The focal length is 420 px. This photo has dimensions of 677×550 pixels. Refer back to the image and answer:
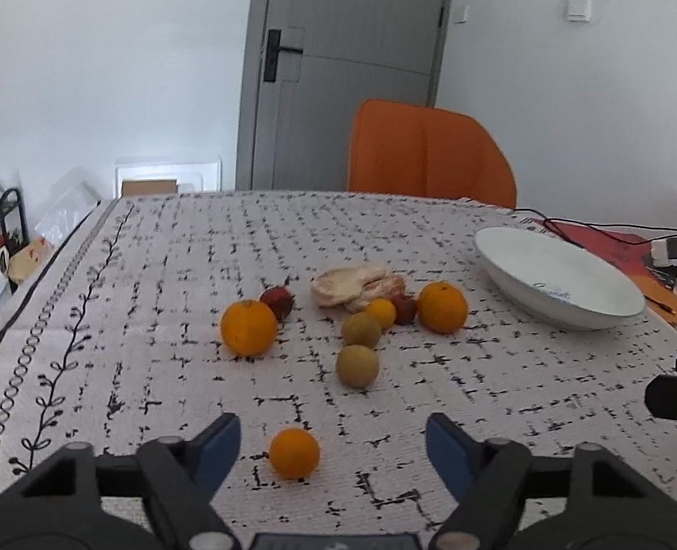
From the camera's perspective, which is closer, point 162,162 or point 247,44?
point 247,44

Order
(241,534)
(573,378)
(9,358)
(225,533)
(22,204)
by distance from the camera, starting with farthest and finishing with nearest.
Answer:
(22,204) → (573,378) → (9,358) → (241,534) → (225,533)

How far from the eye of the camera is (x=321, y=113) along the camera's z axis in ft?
5.775

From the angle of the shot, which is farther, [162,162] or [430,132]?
[162,162]

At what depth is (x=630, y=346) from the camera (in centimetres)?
34.8

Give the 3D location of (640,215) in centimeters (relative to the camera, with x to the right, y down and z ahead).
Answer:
(79.4, -18.0, 89.7)

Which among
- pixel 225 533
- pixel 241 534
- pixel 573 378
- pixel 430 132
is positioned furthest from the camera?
pixel 430 132

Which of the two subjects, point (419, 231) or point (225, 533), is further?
point (419, 231)

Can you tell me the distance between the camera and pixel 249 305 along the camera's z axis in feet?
0.886

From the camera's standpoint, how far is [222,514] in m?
0.162

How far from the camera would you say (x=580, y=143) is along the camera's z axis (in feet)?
3.563

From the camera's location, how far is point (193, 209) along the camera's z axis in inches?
20.57

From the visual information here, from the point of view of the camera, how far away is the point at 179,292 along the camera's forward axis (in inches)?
12.83

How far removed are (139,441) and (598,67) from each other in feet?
4.488

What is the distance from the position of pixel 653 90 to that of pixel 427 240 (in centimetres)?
90.3

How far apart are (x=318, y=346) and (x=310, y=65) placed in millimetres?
1663

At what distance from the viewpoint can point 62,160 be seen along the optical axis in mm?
1494

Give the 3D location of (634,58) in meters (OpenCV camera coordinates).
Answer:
(0.807, -0.627, 0.828)

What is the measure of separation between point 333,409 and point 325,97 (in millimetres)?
1725

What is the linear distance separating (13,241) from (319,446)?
186.8cm

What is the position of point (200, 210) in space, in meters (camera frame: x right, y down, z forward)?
(-0.178, -0.086, 0.521)

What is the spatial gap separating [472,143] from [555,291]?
68.7 cm

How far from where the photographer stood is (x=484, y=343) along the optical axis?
1.056 feet
